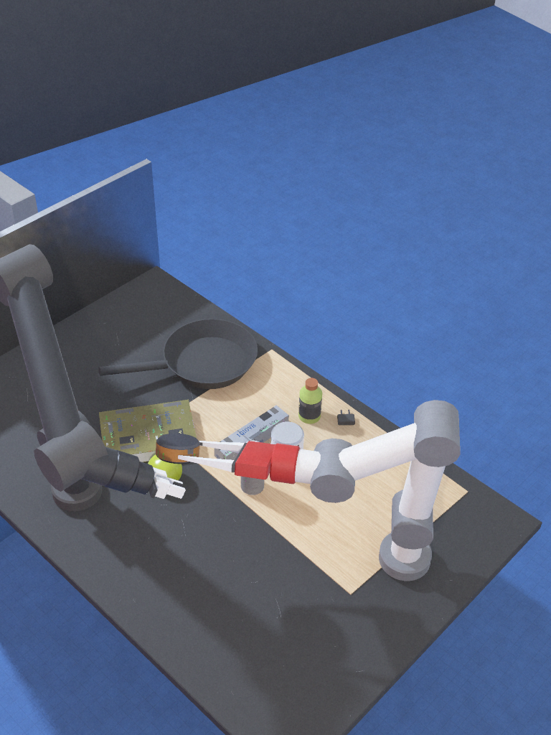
distance from the can at x=176, y=447 to the pan at x=201, y=354 is roughly 0.68 m
distance from the box at x=254, y=431 to the spot at x=76, y=671 is roughly 0.89 m
distance from the bottle at x=310, y=402 to the spot at x=394, y=554 is roughly 0.44 m
distance from the spot at x=81, y=462 to the spot at x=431, y=508 is roughly 0.71 m
